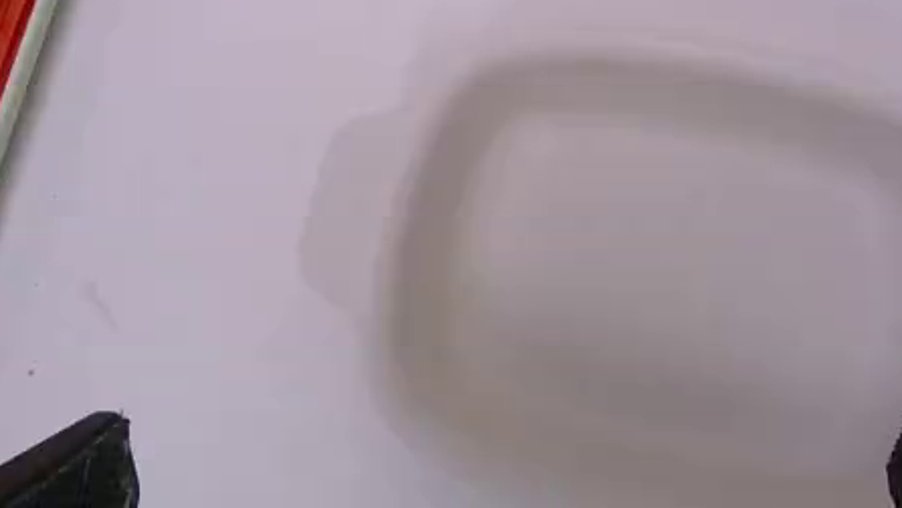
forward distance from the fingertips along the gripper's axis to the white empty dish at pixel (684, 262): 16.0 cm
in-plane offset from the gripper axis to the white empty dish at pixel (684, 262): right by 5.7 cm, down by 7.7 cm
